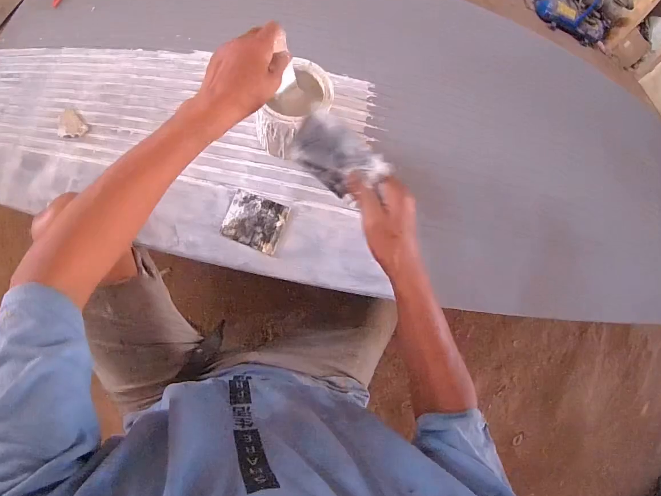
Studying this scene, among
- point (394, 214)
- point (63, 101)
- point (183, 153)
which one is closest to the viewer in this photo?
point (183, 153)

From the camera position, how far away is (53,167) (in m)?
0.469

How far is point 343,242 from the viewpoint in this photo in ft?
1.809

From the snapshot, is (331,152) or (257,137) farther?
(257,137)

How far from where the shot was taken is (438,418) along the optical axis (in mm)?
383

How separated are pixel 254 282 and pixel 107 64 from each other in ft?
1.890

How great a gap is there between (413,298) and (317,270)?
20.1 centimetres

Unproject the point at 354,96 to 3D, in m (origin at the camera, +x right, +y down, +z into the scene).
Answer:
(0.052, -0.265, 0.586)

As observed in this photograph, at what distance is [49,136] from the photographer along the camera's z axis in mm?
466

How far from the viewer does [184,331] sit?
48.9 centimetres

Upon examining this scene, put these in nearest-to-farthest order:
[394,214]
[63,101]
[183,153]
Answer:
[183,153], [394,214], [63,101]

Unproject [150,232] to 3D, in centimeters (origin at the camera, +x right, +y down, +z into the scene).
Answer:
(-27.4, -2.0, 48.8)

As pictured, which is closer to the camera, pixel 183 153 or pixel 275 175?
pixel 183 153

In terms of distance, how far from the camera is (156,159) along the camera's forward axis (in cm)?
28.1

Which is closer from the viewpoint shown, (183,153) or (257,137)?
(183,153)

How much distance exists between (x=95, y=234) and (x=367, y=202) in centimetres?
26.3

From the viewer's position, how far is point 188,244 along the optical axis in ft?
1.642

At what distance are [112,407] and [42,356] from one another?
0.340m

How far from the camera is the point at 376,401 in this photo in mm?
856

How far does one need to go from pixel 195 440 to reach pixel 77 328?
146mm

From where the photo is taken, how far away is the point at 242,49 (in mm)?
307

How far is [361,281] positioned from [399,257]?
0.646ft

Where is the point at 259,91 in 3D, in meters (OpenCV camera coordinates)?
(-0.068, -0.157, 0.324)
